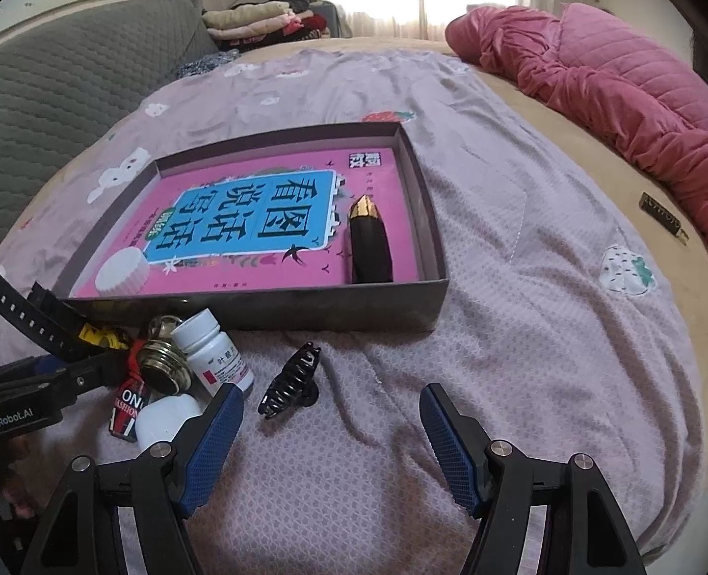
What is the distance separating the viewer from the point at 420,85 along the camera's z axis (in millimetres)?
468

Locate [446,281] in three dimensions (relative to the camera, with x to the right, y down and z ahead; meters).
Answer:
(0.043, -0.003, 0.136)

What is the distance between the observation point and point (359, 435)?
0.13 meters

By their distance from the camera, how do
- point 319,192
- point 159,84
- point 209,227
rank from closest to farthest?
point 209,227
point 319,192
point 159,84

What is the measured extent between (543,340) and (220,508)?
0.19m

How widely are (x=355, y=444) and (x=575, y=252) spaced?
218mm

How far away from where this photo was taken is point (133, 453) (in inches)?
4.76

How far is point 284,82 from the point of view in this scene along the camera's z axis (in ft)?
1.74

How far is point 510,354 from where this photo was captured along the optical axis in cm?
14.7

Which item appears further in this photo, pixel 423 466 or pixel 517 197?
pixel 517 197

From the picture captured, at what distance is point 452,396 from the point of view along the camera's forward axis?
136mm

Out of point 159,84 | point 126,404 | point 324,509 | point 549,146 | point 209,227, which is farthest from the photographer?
point 159,84

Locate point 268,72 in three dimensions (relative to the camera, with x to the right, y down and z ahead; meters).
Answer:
(-0.205, -0.554, 0.609)

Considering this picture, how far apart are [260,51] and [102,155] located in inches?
45.71

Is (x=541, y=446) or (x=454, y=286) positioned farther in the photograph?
(x=454, y=286)

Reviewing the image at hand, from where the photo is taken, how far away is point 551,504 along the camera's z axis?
0.06 meters

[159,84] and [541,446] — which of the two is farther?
[159,84]

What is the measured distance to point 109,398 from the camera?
144 mm

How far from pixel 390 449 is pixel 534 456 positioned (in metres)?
0.08

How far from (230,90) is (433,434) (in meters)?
0.74

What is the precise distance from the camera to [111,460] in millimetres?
115

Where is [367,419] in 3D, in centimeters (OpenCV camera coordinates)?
(0.7, 6.4, 13.8)

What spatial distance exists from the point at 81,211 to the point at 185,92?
0.55 meters
